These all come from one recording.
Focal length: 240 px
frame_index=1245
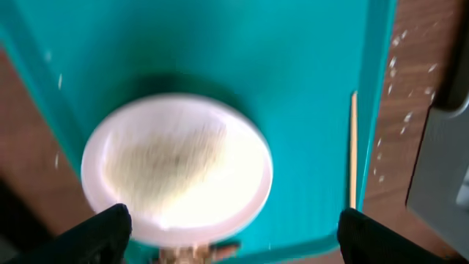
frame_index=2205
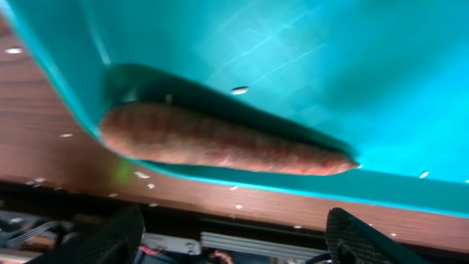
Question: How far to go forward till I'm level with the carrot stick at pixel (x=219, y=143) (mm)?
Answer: 23

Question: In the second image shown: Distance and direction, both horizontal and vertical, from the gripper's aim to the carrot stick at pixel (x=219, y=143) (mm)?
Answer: 6 to the left, then 21 up

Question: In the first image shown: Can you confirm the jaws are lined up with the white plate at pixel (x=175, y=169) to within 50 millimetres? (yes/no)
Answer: No.

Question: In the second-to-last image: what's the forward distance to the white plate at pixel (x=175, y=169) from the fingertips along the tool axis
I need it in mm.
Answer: 137

